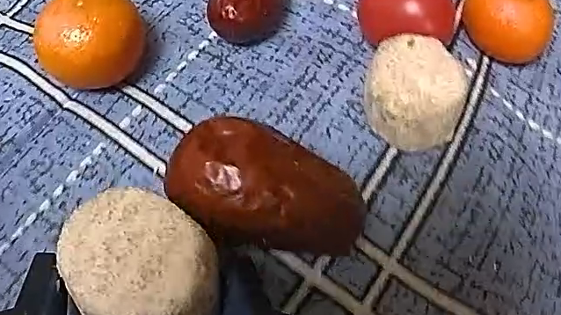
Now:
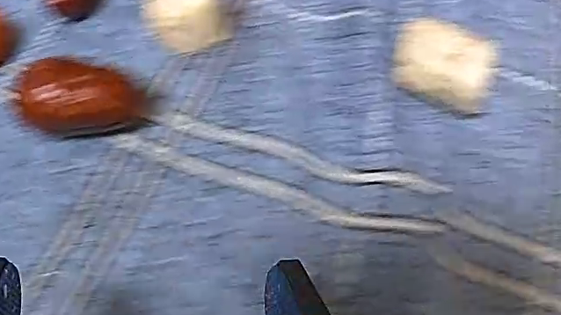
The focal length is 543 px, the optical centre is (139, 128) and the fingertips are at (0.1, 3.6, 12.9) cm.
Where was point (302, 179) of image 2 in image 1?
out of view
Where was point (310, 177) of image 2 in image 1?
out of view
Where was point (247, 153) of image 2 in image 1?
out of view
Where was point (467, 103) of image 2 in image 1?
out of view
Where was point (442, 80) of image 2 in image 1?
out of view
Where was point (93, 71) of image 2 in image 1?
[300, 161]
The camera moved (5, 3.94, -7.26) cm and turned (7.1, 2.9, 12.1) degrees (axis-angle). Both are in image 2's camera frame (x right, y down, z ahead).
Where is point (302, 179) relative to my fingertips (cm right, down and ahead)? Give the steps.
Same point in image 1: out of view, so can't triangulate
Depth ≈ 17.0 cm
Right of the camera ≈ 5.3 cm
Down from the camera ≈ 1.7 cm
From the fingertips = (right, down, depth) - fingertips = (5.3, 1.7, 17.0) - (0.1, 3.6, 12.9) = (5.2, -1.9, 4.1) cm
Would the fingertips close on that exact spot? no
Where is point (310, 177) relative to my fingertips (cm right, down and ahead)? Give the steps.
Same point in image 1: out of view, so can't triangulate
Depth ≈ 16.9 cm
Right of the camera ≈ 5.5 cm
Down from the camera ≈ 1.6 cm
From the fingertips = (right, down, depth) - fingertips = (5.5, 1.6, 16.9) - (0.1, 3.6, 12.9) = (5.4, -2.0, 4.0) cm
Would the fingertips close on that exact spot? no
